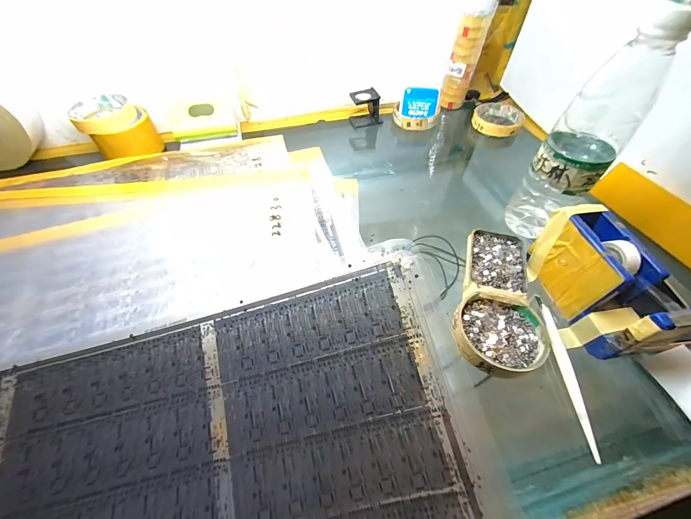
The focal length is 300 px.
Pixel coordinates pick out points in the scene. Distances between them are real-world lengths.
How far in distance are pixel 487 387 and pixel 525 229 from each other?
233 mm

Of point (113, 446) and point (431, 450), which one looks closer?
point (431, 450)

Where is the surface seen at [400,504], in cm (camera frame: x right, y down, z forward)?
(3.8, 17.0, 20.6)

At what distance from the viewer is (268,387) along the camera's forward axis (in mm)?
238

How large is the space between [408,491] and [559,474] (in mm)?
292

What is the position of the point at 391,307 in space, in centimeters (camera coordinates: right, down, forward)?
(3.6, 3.7, 23.3)

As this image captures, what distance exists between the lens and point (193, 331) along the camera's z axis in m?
0.25

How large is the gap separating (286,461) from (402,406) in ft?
0.32

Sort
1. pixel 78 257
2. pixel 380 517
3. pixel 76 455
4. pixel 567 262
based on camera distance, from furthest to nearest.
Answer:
pixel 78 257 → pixel 567 262 → pixel 76 455 → pixel 380 517

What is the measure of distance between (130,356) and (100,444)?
67 millimetres

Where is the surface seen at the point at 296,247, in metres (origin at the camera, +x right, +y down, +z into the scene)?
(-0.060, -0.015, 0.362)

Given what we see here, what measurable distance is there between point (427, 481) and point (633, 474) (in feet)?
0.58

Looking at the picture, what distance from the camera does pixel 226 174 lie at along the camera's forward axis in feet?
1.47

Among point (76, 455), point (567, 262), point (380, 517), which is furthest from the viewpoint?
point (567, 262)

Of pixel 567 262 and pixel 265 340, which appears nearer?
pixel 265 340

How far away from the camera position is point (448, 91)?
22.52 inches

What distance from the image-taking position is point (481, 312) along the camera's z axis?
30.4cm

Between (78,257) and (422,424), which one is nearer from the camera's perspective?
(422,424)

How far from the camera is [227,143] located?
1.614ft

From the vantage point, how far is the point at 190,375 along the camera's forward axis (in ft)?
0.81

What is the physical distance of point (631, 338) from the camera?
9.59 inches

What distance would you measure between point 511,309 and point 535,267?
70mm

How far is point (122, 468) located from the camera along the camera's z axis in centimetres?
22.6
